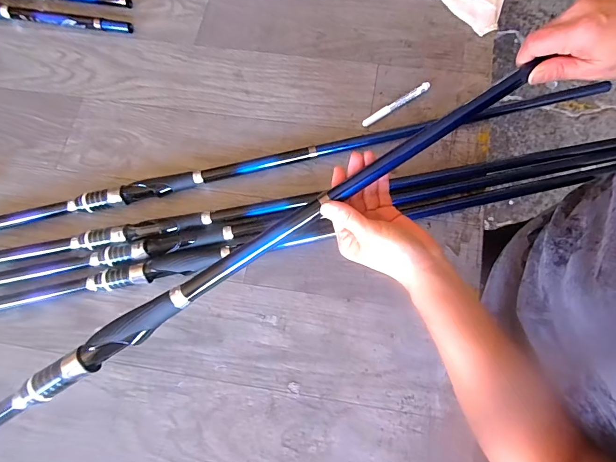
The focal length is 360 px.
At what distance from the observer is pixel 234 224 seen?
502 millimetres

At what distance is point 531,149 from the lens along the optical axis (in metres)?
1.311

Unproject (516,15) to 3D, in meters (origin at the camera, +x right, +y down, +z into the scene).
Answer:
(0.908, -0.937, 1.467)

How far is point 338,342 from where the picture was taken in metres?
0.460

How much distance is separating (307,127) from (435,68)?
22.7 centimetres

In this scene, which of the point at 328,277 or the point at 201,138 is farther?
the point at 201,138

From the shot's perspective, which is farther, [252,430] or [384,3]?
[384,3]

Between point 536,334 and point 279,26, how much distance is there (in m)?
0.577

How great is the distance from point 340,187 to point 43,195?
468mm

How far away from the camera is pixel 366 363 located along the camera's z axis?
1.469 feet

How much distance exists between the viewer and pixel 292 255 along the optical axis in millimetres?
501

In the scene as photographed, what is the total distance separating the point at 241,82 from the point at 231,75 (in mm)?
21

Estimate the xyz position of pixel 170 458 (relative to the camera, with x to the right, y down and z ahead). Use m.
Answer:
(-0.163, 0.276, 0.449)

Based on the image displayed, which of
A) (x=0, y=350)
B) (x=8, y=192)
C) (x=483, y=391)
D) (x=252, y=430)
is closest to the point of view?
(x=483, y=391)

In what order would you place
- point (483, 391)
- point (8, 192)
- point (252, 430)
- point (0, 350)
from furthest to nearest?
point (8, 192), point (0, 350), point (252, 430), point (483, 391)

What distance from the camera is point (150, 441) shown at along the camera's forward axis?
1.512ft

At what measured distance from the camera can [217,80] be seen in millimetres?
592

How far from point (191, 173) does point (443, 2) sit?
497 mm

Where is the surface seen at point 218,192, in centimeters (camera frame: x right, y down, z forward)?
(-12.7, -5.6, 53.6)

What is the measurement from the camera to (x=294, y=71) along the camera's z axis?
22.82 inches

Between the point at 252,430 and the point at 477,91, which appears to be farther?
the point at 477,91

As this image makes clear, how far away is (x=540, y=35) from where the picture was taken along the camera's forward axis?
1.018 feet

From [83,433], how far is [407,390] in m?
0.406
